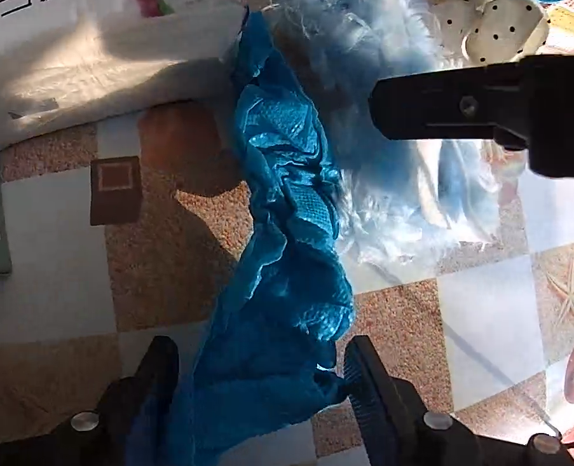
Check whether the distance from the camera to the spot at pixel [23, 170] is below 0.08 m.
(A) No
(B) Yes
A
More than 0.3 m between the camera and the spot at pixel [58, 213]?
(A) No
(B) Yes
A
What is the true 3D distance from the spot at pixel [58, 199] to the spot at pixel [91, 161]? Answer in metres.
0.020 m.
Please compute the straight-line distance between the spot at pixel [58, 213] and the spot at pixel [23, 170].
(A) 0.036 m
(B) 0.052 m
(C) 0.025 m
(D) 0.075 m
C
Check whether the distance from the camera to the spot at pixel [58, 199] is below 0.17 m.
(A) Yes
(B) No
A
I need to know: is the spot at pixel [344, 240] over 0.07 m from the camera?
(A) Yes
(B) No
A
the depth at the spot at pixel [80, 128]?
(A) 0.265 m
(B) 0.135 m
B
